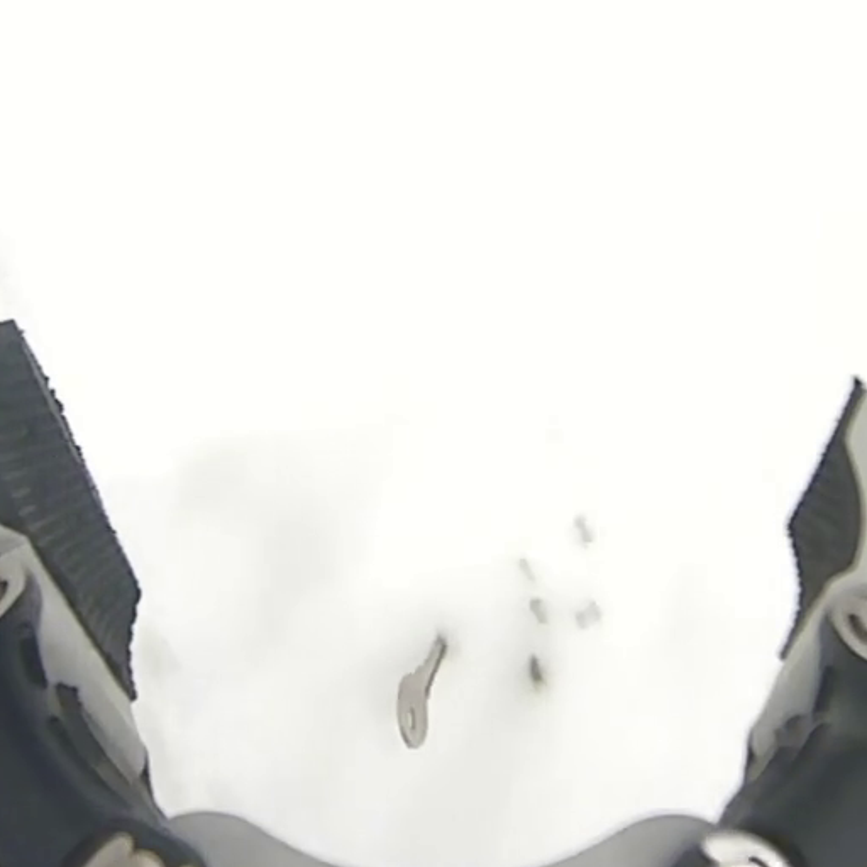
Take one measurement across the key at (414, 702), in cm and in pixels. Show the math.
Actual span ≈ 2.7 cm
Opposite edges: (404, 742), (428, 648)
Apparent span = √((428 - 404)² + (742 - 648)²) = 97 px
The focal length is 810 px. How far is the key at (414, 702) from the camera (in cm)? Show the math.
Depth = focal length · actual span / apparent span = 810 · 2.7 / 97 = 22.5 cm
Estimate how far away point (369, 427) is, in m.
0.234
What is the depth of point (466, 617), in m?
0.241
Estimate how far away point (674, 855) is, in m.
0.062
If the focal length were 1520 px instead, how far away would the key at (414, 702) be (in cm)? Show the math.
Depth = focal length · actual span / apparent span = 1520 · 2.7 / 97 = 42.3 cm
